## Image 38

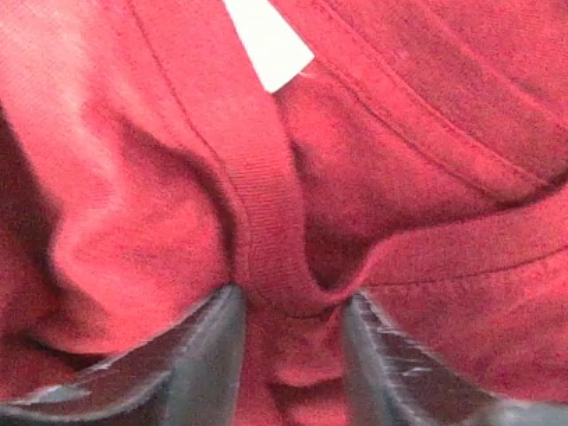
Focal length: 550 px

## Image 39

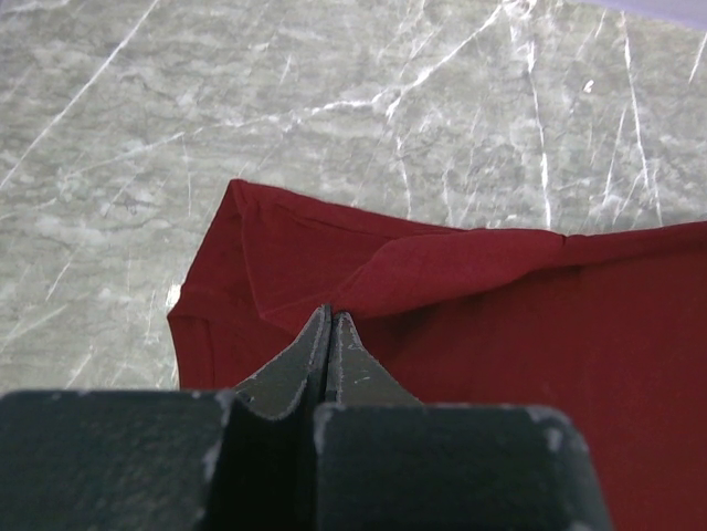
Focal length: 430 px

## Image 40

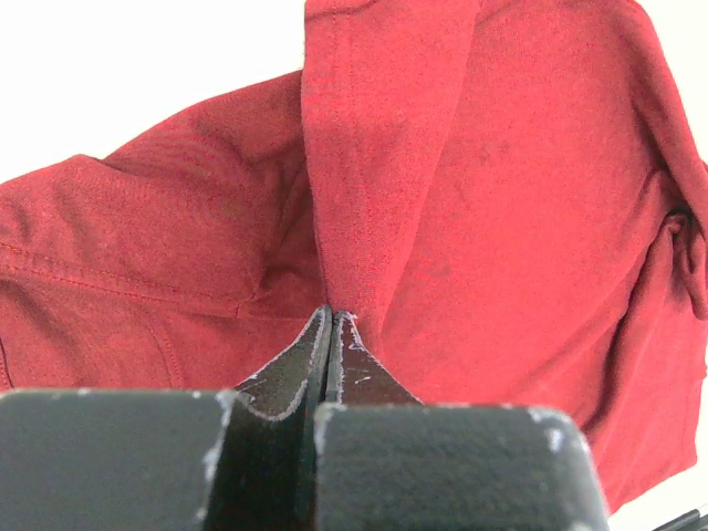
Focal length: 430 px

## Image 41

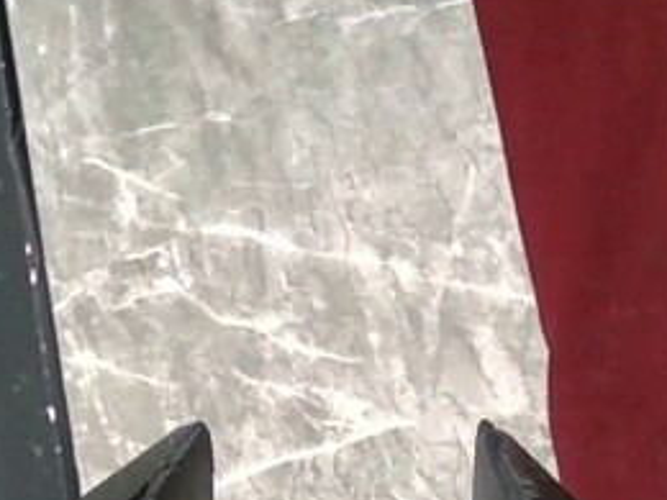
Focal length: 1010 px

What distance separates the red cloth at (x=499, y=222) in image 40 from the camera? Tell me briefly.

Maybe 283 mm.

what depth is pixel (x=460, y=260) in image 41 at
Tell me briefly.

276 mm, roughly.

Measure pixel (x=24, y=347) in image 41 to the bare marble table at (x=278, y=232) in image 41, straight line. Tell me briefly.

Straight line: 130 mm.

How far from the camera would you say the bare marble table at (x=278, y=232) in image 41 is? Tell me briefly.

About 316 mm from the camera.

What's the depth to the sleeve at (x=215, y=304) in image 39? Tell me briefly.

Maybe 311 mm.

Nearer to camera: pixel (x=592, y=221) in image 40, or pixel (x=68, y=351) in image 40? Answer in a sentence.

Pixel (x=68, y=351) in image 40 is nearer.

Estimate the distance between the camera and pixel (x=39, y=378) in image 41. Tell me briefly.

381 mm or so.

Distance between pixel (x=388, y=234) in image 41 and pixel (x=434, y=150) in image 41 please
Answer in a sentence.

That's roughly 28 mm.

